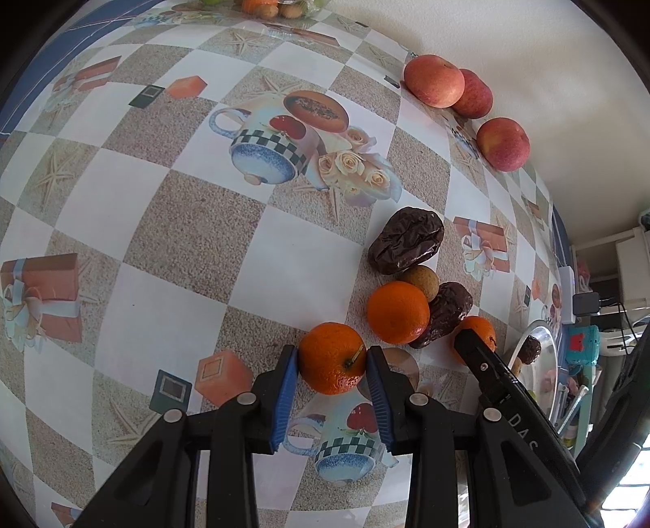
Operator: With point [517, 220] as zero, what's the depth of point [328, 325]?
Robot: About -132 millimetres.
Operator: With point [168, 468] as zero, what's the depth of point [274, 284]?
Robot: About 91 millimetres.
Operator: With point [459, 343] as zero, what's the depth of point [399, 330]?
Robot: About -22 millimetres.
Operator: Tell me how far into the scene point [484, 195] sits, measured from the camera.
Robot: About 222 millimetres.
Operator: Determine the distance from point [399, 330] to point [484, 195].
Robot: About 203 millimetres.
